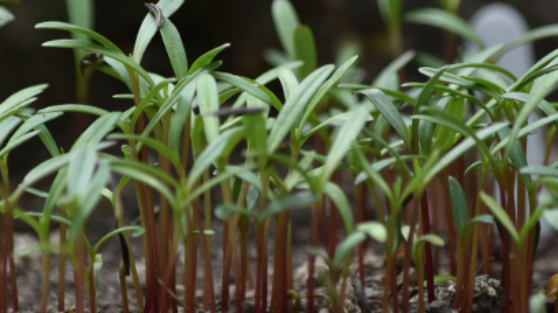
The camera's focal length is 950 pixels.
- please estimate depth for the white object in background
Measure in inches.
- 11.8 inches
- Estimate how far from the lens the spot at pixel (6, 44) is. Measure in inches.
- 17.4 inches
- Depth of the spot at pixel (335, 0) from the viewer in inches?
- 17.4 inches
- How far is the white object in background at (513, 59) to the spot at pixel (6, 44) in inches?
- 9.7 inches
